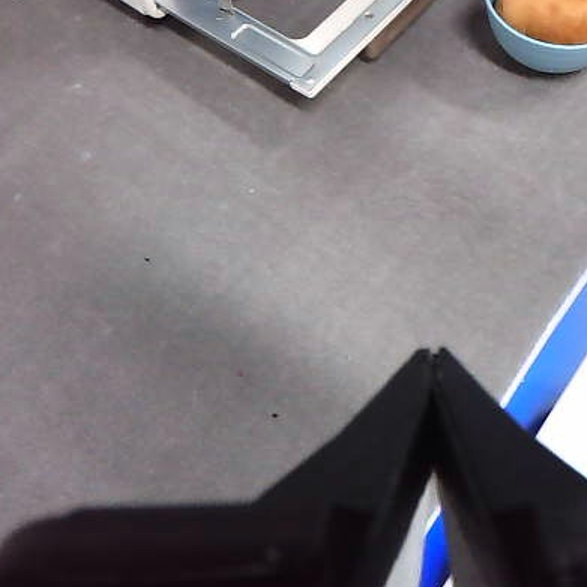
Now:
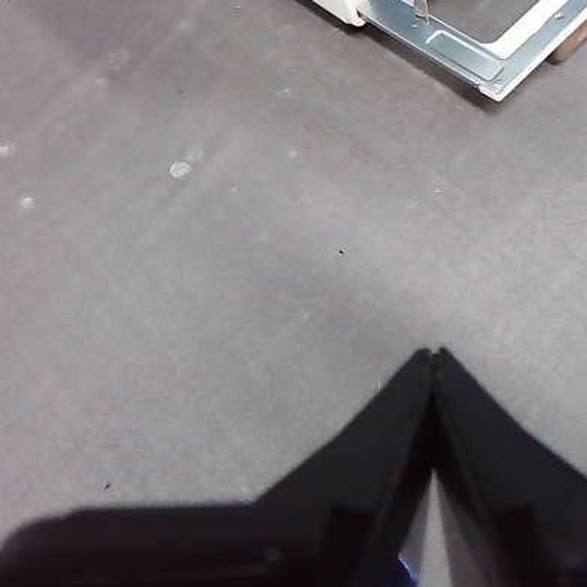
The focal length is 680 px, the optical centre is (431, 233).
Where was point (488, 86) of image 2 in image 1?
[300, 82]
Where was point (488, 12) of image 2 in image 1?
[297, 9]
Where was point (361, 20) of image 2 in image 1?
[160, 11]
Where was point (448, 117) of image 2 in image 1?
[260, 115]
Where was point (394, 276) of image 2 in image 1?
[207, 282]
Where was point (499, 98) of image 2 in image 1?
[311, 94]
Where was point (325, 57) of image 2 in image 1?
[121, 51]
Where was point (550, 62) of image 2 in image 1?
[361, 59]
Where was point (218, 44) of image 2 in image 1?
out of view
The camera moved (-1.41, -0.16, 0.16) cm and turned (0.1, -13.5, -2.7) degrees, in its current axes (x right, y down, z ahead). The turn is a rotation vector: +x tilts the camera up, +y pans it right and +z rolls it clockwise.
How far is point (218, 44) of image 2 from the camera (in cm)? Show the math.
Match in image 1: out of view, so can't triangulate
Depth ≈ 63.4 cm
